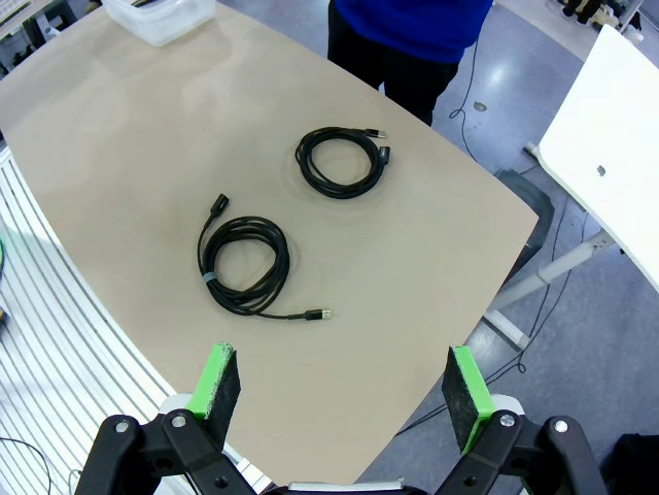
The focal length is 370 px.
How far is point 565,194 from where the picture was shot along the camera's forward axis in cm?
174.2

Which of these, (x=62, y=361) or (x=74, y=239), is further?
(x=62, y=361)

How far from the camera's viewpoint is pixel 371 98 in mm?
658

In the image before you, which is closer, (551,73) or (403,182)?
(403,182)

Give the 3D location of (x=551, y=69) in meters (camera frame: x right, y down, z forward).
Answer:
(1.602, -1.342, 2.159)

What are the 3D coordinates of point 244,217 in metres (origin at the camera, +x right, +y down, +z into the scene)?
(-0.123, -0.054, 0.528)

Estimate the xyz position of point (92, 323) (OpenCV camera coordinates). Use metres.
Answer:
(-0.443, 0.127, 0.596)

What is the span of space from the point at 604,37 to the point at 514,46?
56.07 inches

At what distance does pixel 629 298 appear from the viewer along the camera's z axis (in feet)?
5.096

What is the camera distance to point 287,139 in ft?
1.979

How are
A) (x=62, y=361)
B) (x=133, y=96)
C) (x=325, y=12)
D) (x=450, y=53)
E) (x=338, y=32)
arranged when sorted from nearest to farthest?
(x=62, y=361), (x=133, y=96), (x=450, y=53), (x=338, y=32), (x=325, y=12)

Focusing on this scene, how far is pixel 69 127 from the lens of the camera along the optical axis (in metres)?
0.584

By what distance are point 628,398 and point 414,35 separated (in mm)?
1895

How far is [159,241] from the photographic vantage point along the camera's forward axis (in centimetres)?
51.8

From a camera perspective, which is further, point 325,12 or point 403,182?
point 325,12

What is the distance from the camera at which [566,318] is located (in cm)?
148.7

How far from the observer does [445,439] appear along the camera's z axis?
51.23 inches

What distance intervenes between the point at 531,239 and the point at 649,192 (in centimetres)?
48.3

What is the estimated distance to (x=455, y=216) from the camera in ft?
1.907

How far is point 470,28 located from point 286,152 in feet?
1.556

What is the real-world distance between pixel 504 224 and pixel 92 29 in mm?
1057

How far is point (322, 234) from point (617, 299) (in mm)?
1825

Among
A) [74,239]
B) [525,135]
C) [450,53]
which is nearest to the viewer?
[74,239]
